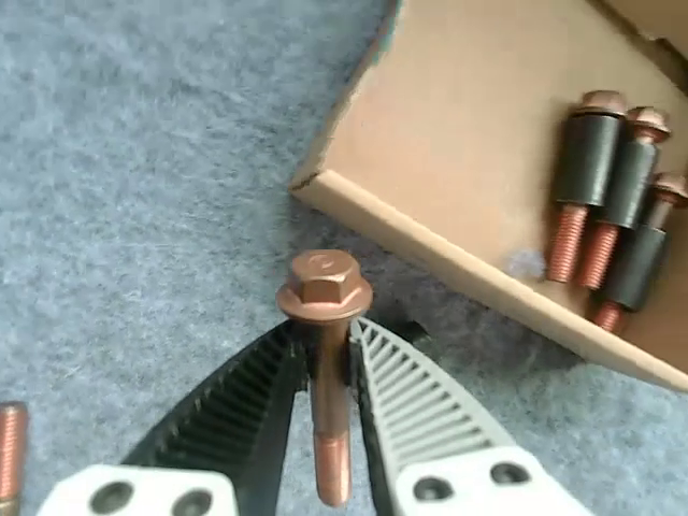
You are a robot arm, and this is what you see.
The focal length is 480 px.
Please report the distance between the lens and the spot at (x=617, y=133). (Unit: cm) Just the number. 18.6
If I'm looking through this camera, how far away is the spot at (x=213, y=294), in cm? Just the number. 17.2
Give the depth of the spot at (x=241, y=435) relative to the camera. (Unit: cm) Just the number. 8.9
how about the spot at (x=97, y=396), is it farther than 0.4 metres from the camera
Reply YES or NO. NO
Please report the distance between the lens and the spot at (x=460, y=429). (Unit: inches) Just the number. 3.4
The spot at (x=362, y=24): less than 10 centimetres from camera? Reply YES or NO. NO
